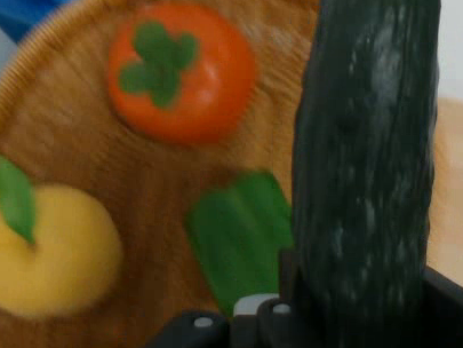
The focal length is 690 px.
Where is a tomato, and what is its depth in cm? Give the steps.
Pixel: (182, 78)
Edge pixels: (111, 50), (250, 96)
Span in pixels = √((250 − 111)² + (96 − 50)²) = 146 px
Physical span ≈ 8.5 cm
Depth = focal length × physical span / span in pixels = 690 × 8.5 / 146 = 40.2 cm
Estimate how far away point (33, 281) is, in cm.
38.0
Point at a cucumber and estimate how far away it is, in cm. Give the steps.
Pixel: (367, 110)
Edge pixels: (294, 156), (432, 163)
Span in pixels = √((432 − 294)² + (163 − 156)²) = 138 px
Physical span ≈ 3.1 cm
Depth = focal length × physical span / span in pixels = 690 × 3.1 / 138 = 15.5 cm
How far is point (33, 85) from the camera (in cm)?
42.0
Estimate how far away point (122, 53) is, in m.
0.400
